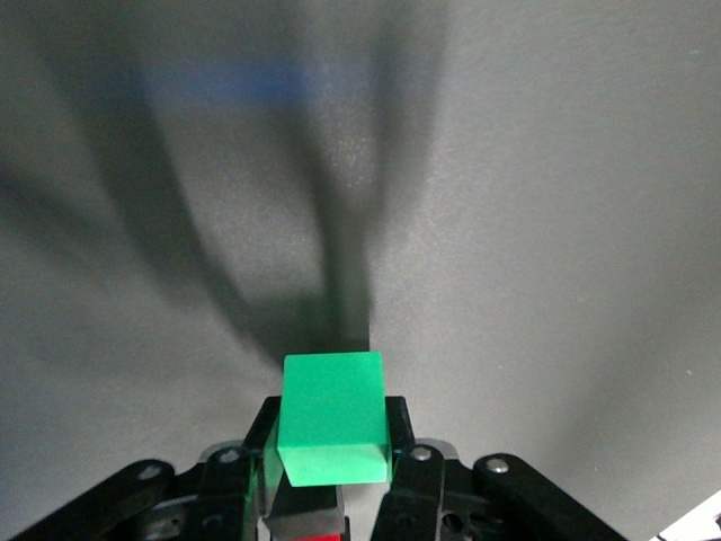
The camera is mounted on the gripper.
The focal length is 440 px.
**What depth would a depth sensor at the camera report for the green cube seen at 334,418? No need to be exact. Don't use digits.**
one hundred thirty-six millimetres

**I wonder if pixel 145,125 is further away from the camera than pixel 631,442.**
nope

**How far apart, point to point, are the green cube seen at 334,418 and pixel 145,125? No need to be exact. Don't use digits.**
ninety-seven millimetres

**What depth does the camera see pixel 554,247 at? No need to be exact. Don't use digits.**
one hundred fifty-four millimetres

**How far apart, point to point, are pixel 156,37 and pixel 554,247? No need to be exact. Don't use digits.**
one hundred thirty-four millimetres

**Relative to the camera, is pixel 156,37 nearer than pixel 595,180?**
yep

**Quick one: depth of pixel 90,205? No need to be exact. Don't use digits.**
one hundred eighteen millimetres

